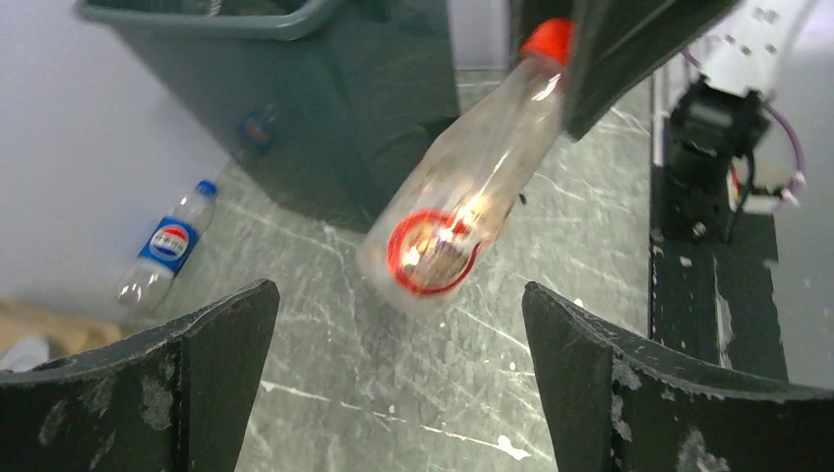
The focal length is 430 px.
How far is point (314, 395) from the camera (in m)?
0.501
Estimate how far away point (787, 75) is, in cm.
59.4
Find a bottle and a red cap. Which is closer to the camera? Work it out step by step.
Bottle: at (148, 275), depth: about 62.9 cm
Red cap: at (548, 41), depth: about 18.7 cm
Comparison: 18.7 < 62.9
Closer to the camera: red cap
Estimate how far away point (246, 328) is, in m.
0.122
